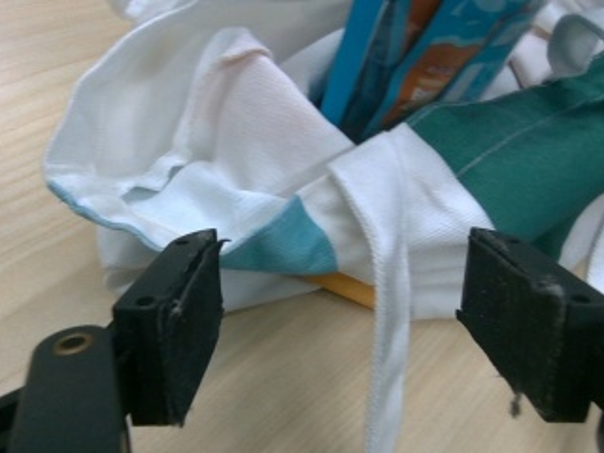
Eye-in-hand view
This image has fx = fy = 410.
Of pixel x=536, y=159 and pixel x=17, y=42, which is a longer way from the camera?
pixel x=17, y=42
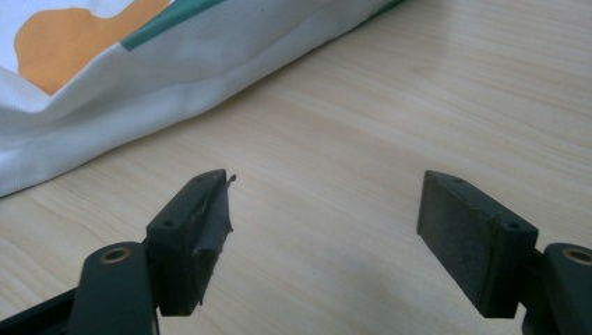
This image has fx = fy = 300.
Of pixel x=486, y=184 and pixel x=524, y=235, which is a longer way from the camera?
pixel x=486, y=184
